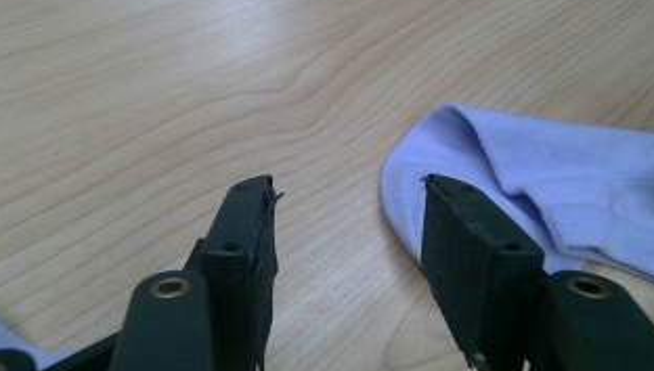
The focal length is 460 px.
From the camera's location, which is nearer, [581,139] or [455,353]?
[455,353]

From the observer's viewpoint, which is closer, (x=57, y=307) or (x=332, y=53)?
(x=57, y=307)

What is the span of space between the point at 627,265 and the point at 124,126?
0.205 metres

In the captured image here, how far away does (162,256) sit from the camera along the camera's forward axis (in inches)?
6.25

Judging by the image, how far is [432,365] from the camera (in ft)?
0.488

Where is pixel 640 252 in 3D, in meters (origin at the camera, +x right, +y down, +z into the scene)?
(0.116, 0.025, 0.174)

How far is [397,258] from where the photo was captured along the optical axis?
16.9 centimetres

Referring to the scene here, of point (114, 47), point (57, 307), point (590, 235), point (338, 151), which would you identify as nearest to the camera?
point (57, 307)

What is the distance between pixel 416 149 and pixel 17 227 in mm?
157

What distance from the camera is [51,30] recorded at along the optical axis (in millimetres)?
217

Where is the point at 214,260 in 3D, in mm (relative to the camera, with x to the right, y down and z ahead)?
(-19, 12, 74)

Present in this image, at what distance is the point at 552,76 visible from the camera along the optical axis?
0.775 feet

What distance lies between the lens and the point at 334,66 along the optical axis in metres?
0.224

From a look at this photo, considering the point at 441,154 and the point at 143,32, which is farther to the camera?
the point at 143,32

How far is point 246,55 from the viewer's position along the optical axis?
0.727 feet

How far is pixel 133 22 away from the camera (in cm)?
22.6

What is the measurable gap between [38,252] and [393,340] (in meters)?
0.126

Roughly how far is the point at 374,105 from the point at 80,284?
0.141 metres

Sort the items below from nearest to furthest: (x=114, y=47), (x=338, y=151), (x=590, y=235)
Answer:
(x=590, y=235) < (x=338, y=151) < (x=114, y=47)

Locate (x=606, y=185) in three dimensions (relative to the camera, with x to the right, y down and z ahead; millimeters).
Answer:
(111, 0, 186)

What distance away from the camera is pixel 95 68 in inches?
8.11

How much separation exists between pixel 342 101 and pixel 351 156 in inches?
1.24

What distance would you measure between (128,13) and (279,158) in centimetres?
12.1
